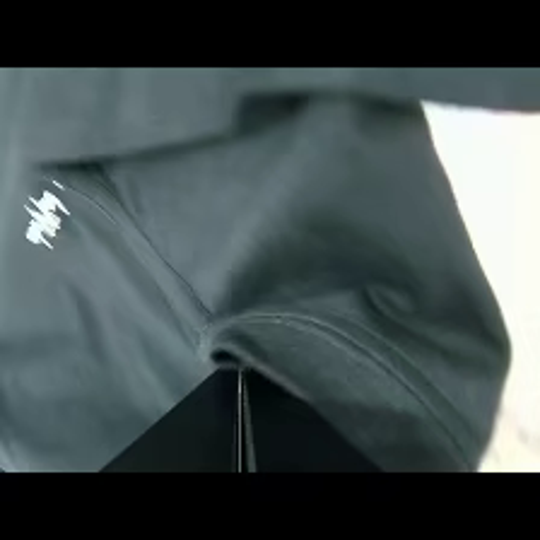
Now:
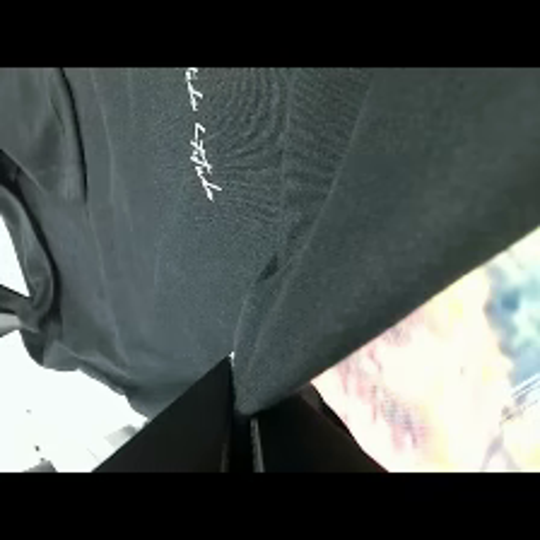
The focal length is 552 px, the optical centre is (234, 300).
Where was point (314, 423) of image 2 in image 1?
on the gripper
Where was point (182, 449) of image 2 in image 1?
on the gripper
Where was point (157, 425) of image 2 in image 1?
on the gripper
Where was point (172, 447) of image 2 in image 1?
on the gripper
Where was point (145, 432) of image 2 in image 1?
on the gripper
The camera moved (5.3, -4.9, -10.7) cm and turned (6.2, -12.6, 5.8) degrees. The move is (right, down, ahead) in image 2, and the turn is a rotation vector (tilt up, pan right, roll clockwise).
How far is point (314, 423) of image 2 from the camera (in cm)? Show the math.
Same point in image 1: it moves with the camera, so can't triangulate
Estimated depth ≈ 14.8 cm
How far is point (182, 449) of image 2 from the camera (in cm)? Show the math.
Same point in image 1: it moves with the camera, so can't triangulate
Estimated depth ≈ 12.9 cm
